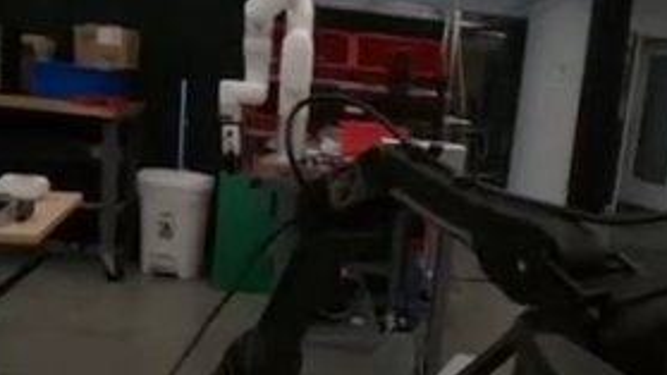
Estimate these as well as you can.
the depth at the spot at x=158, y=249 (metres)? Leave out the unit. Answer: 4.631
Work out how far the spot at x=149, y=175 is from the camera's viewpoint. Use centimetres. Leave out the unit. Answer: 462.3
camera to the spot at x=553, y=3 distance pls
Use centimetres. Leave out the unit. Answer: 544.8
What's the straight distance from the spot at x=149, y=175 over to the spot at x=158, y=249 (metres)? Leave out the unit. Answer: 0.433
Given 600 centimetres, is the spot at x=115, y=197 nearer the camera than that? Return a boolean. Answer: True
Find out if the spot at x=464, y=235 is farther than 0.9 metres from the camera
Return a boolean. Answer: False
